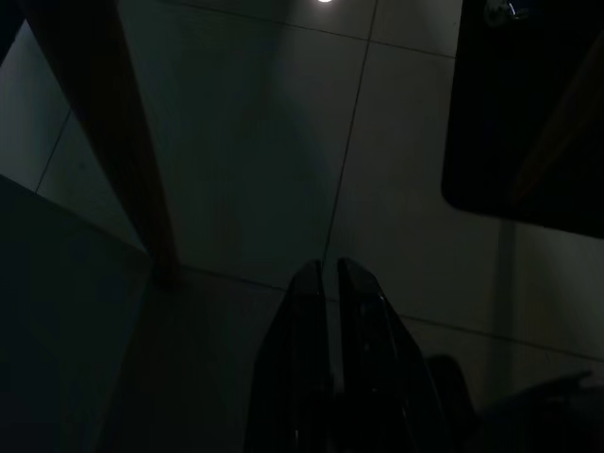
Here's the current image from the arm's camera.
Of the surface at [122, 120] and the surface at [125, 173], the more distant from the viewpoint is the surface at [125, 173].
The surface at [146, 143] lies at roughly 34.9 cm from the camera.
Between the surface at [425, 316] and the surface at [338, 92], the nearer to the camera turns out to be the surface at [425, 316].
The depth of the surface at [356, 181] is 77.8 cm.
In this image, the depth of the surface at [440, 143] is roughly 80.4 cm.
